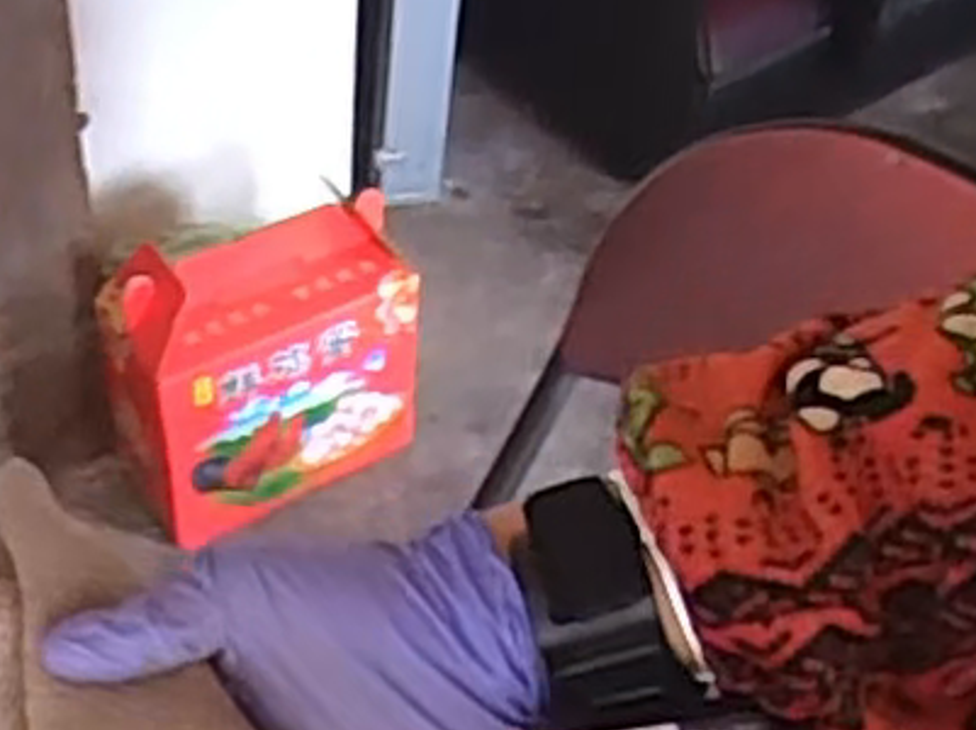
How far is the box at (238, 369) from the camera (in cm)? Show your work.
Edge pixels: (110, 405), (420, 330)
Physical span ≈ 31.2 cm
Span in the image = √((420 - 110)² + (405 - 330)²) = 319 px
Focal length ≈ 1590 px
Depth = focal length · physical span / span in the image = 1590 · 31.2 / 319 = 155.5 cm
